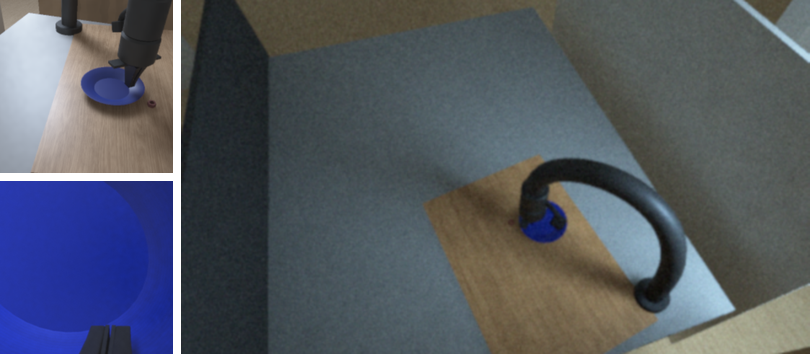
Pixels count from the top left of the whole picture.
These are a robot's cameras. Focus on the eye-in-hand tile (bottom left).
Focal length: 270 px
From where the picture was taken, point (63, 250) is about 12 cm away.
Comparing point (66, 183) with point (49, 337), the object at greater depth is point (49, 337).
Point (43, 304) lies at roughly 13 cm from the camera.
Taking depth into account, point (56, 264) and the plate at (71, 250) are 1 cm apart.
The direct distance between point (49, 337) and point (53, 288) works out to 3 cm.
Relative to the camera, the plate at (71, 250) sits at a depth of 12 cm.
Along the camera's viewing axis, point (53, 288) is 13 cm out.
